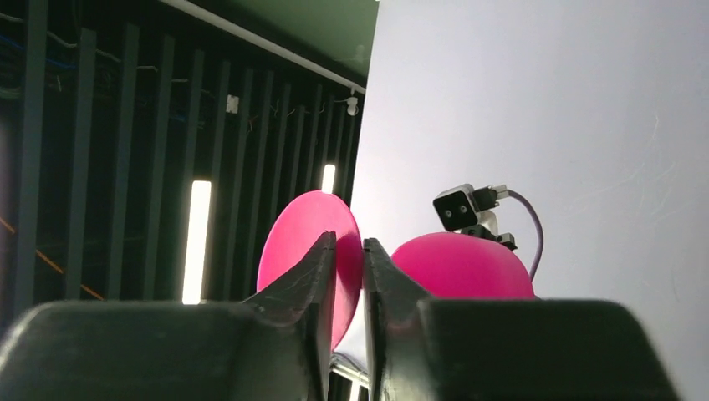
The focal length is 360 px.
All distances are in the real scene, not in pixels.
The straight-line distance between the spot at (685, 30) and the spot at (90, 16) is 1705 mm.
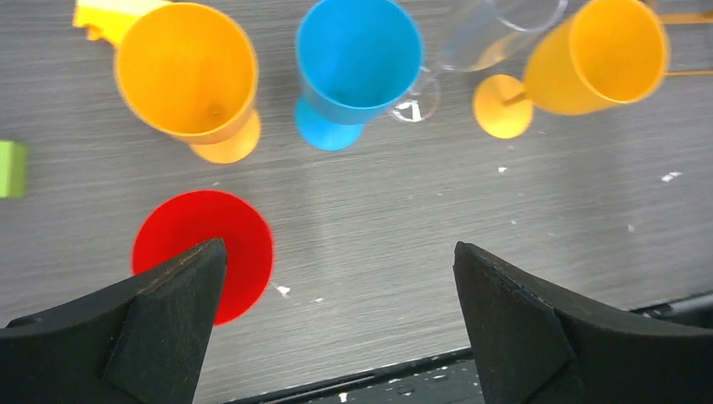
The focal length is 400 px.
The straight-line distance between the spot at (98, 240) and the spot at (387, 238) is 286 mm.
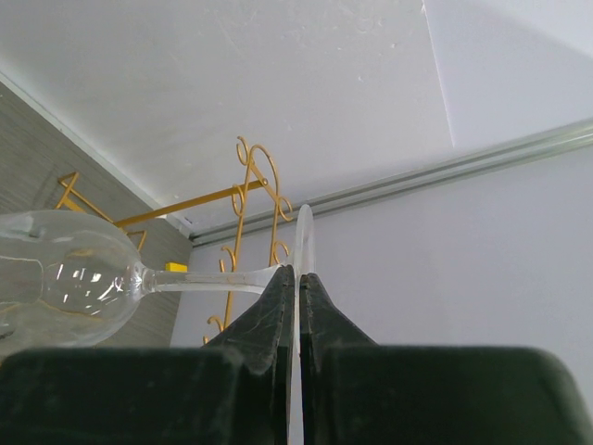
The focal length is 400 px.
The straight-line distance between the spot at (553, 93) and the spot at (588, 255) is 253 mm.
